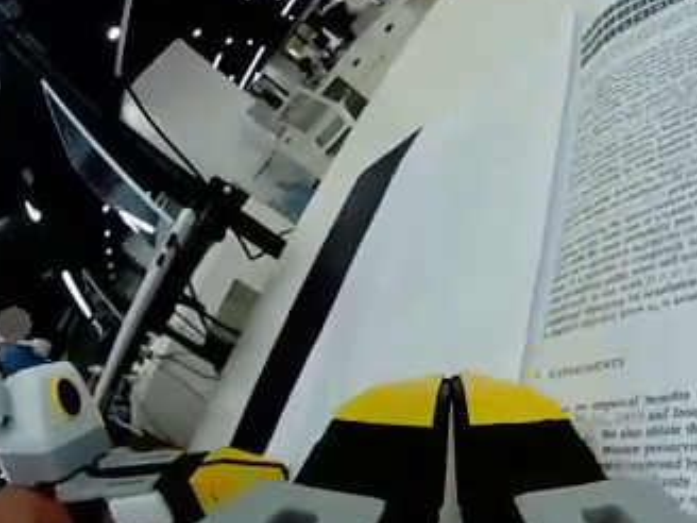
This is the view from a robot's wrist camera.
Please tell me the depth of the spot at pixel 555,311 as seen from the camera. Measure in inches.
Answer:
4.6
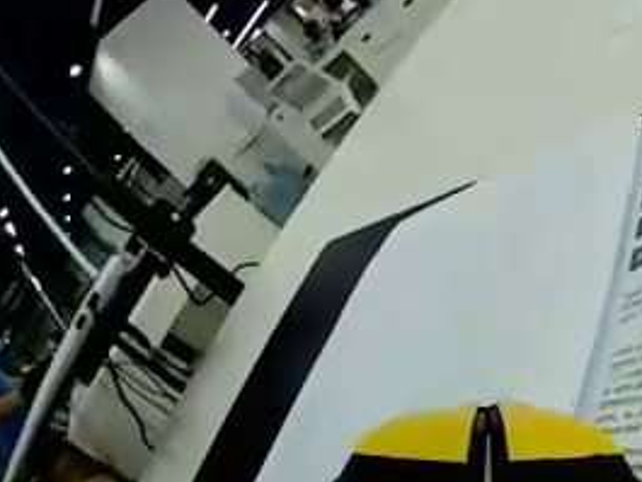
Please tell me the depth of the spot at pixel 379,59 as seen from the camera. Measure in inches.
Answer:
105.5
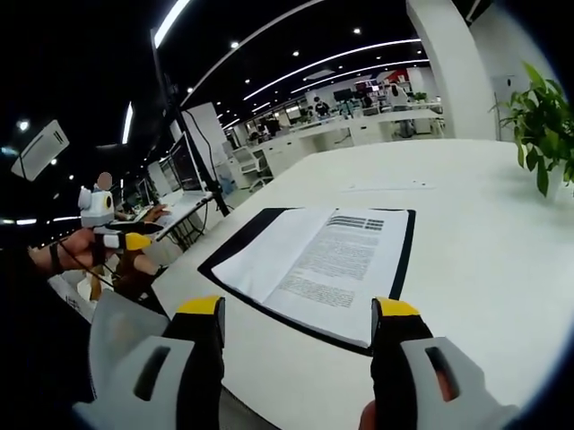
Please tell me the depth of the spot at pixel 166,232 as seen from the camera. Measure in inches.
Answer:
20.8
